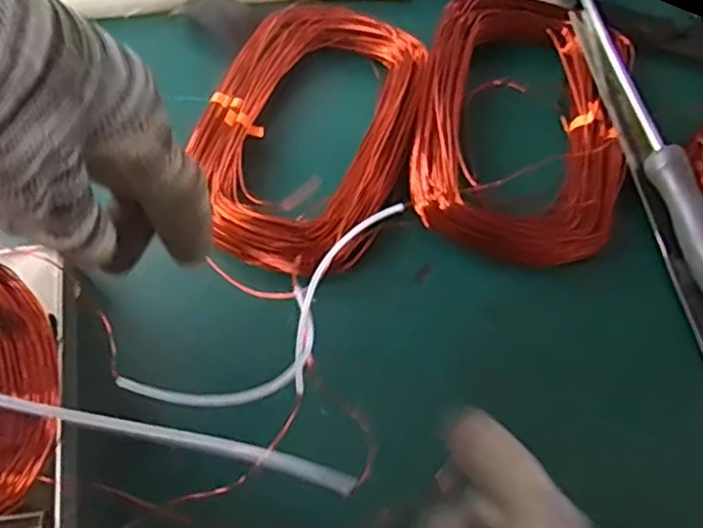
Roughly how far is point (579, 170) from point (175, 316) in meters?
0.24

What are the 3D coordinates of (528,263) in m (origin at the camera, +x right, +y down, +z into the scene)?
(0.098, 0.000, 0.378)

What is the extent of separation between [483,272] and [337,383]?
102 millimetres

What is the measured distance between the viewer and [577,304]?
37.0 centimetres

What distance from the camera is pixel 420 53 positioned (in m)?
0.41

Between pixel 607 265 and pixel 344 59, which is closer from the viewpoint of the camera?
pixel 607 265

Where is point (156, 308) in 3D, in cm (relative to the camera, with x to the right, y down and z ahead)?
(-11.1, 2.5, 38.0)

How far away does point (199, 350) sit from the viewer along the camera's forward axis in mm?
383

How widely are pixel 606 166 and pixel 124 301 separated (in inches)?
11.03

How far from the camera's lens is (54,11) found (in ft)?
0.53

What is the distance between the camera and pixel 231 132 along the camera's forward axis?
392mm

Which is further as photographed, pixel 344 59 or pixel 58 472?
pixel 344 59

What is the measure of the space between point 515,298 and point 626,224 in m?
0.07

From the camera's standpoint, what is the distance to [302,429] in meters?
0.34

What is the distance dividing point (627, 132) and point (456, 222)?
0.11 meters

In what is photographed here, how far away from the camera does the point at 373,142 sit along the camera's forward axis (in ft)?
1.26

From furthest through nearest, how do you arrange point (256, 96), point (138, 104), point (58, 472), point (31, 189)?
1. point (256, 96)
2. point (58, 472)
3. point (138, 104)
4. point (31, 189)

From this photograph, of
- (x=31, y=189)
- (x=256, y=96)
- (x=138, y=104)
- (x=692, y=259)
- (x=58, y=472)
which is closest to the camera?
(x=31, y=189)

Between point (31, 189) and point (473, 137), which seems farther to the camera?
point (473, 137)

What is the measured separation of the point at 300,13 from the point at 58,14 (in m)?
0.28

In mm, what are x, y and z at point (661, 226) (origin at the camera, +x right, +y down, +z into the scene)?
(165, -20, 370)

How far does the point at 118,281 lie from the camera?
1.225 feet

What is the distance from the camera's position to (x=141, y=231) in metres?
0.25
